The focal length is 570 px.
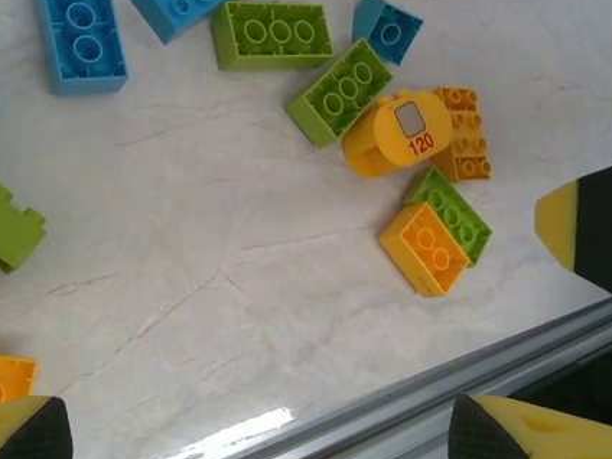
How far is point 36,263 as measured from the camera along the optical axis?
24.2cm

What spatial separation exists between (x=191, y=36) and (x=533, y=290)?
0.960 feet

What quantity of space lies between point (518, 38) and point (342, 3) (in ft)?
0.56

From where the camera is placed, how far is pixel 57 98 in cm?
25.6

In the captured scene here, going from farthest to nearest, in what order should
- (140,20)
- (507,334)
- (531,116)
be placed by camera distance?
(531,116), (507,334), (140,20)

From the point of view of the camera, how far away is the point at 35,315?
0.24m

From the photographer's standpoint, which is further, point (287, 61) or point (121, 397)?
point (287, 61)

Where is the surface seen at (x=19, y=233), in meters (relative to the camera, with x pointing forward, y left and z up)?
(0.212, 0.112, -0.002)

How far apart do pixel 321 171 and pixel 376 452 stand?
16.3 centimetres

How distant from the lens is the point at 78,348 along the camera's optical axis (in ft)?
0.81

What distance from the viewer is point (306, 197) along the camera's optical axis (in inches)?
12.79

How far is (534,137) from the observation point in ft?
1.47

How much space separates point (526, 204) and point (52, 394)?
1.126 ft

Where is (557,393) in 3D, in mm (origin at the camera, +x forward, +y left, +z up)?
(406, -172, -112)

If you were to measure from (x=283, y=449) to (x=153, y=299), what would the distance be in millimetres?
104

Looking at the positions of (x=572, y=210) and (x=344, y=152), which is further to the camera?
(x=344, y=152)

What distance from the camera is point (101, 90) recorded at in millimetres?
260

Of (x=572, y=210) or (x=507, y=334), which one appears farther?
(x=507, y=334)

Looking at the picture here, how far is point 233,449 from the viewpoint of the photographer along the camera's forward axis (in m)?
0.28

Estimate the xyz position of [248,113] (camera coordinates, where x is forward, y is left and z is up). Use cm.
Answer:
(31.3, 3.2, 6.5)

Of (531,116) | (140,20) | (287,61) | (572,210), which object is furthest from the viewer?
(531,116)

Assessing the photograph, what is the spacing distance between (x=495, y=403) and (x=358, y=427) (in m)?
0.25

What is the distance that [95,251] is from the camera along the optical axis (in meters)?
0.26
